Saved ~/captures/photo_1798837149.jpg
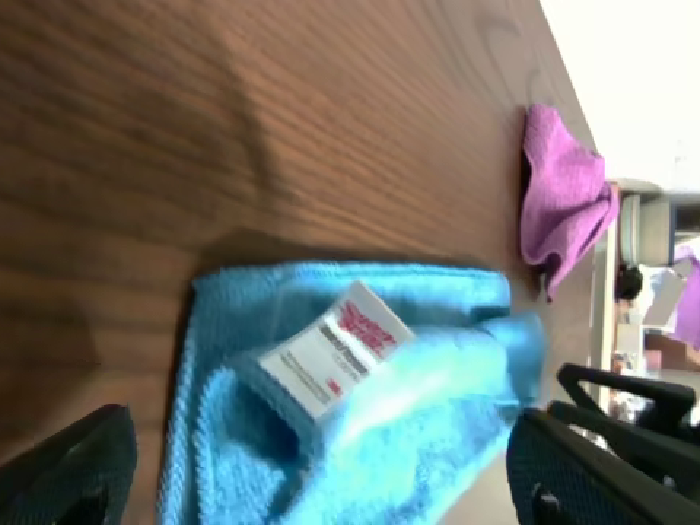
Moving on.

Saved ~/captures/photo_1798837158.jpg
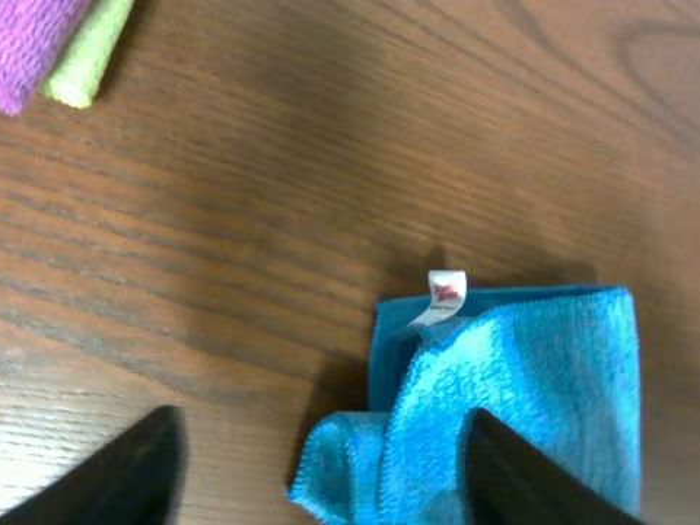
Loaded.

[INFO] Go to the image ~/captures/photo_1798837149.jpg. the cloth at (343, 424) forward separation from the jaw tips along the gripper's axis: 17 mm
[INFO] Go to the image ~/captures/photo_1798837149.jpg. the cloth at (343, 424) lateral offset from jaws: 7 mm to the right
